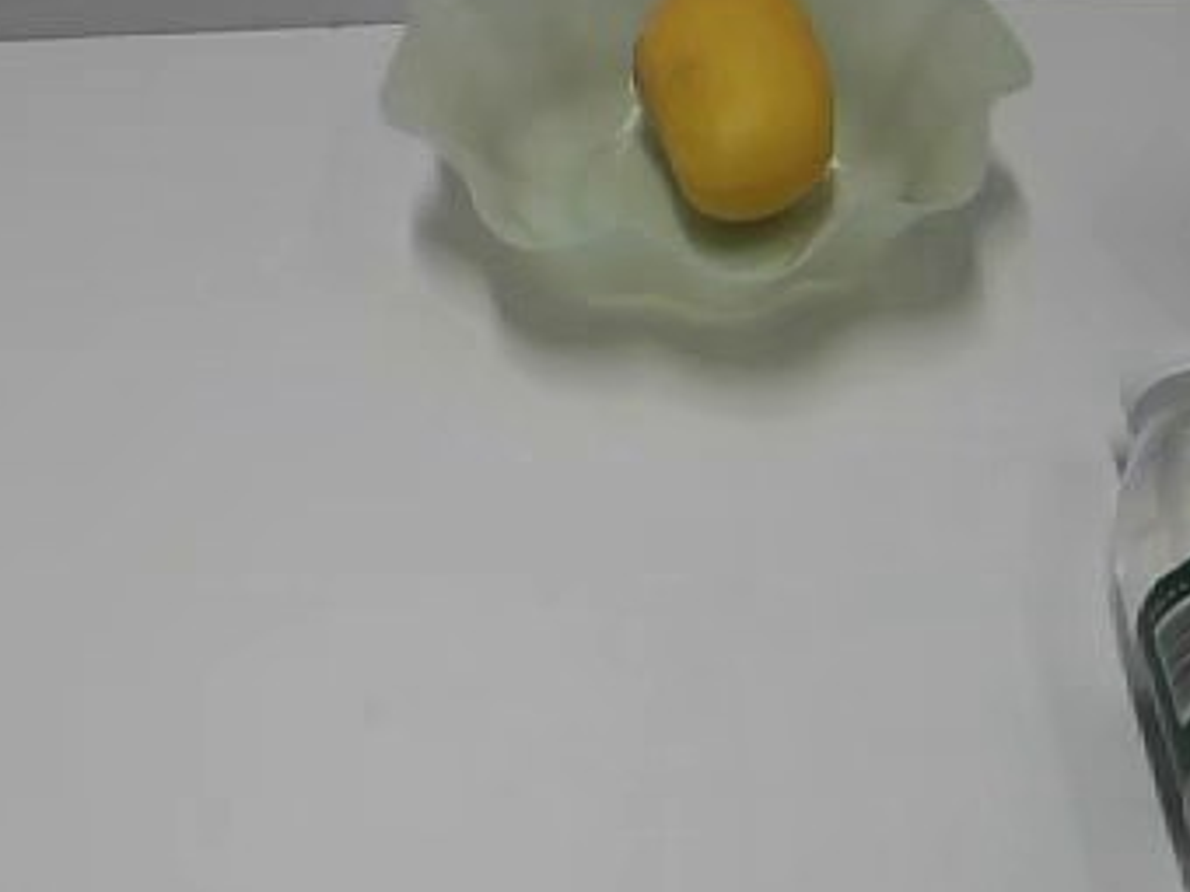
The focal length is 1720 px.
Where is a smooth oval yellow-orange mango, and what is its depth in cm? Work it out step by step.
Position in the image: (733, 75)
Opposite edges: (651, 125), (824, 56)
Size in the image = sqrt((824 - 651)^2 + (125 - 56)^2) = 186 px
Actual size: about 6.1 cm
Depth = focal length * actual size / size in the image = 1720 * 6.1 / 186 = 56.4 cm
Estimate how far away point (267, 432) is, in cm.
52.3
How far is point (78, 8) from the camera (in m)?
0.665
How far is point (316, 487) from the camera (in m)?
0.506
